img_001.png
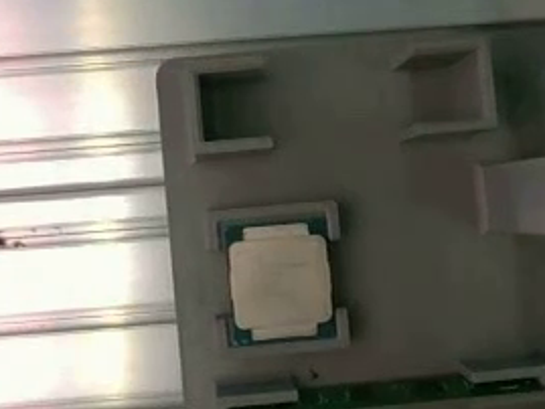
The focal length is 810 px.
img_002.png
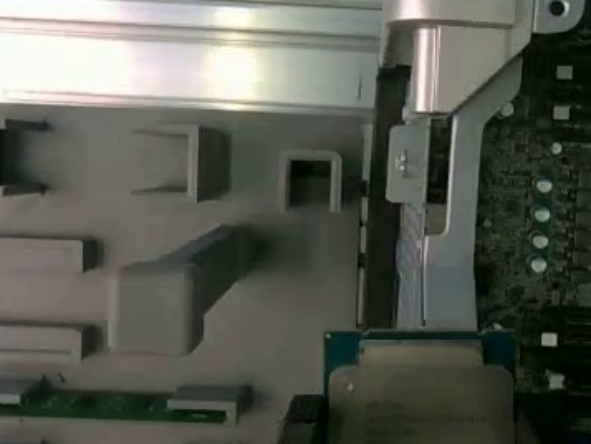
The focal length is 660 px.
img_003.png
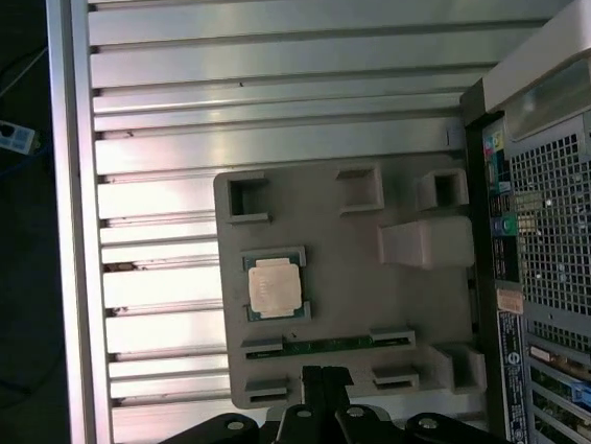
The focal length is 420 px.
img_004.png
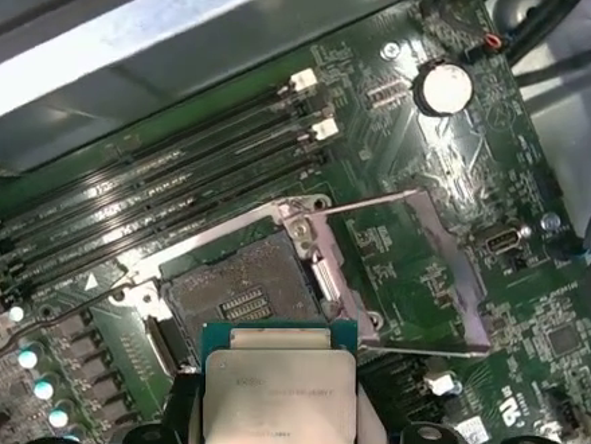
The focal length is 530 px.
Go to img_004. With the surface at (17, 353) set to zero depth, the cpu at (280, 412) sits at -0.071 m.
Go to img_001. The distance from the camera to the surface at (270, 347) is 0.353 m.
